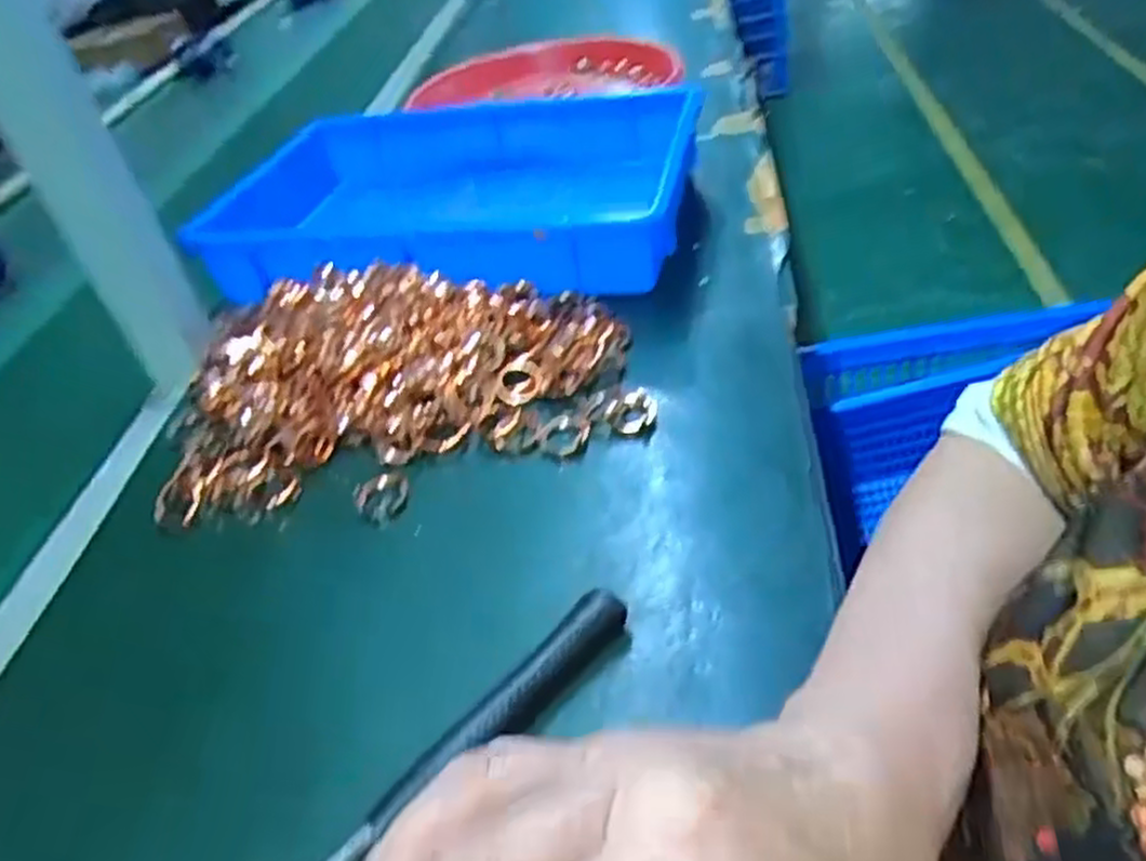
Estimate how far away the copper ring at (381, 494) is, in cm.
45.2
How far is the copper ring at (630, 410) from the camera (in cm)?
47.2
